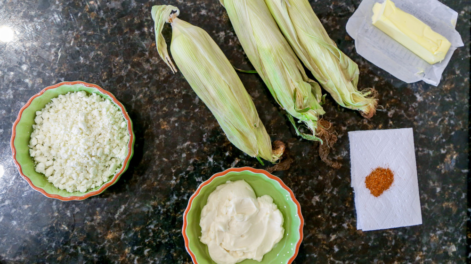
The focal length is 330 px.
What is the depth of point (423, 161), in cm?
47.8
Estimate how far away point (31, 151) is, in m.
0.419
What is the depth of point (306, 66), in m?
0.457
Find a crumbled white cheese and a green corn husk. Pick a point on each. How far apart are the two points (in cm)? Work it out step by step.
Crumbled white cheese: pixel (79, 141), depth ~ 41.0 cm
Green corn husk: pixel (214, 82), depth ~ 42.9 cm
Difference across the image ~ 18.4 cm
Depth difference = 42.9 - 41.0 = 1.9 cm
Straight-line distance = sqrt(difference across the image**2 + depth difference**2) = sqrt(18.4**2 + 1.9**2) = 18.5 cm
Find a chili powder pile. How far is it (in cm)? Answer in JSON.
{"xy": [379, 181], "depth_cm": 46.1}
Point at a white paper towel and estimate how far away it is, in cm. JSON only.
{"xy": [400, 188], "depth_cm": 46.9}
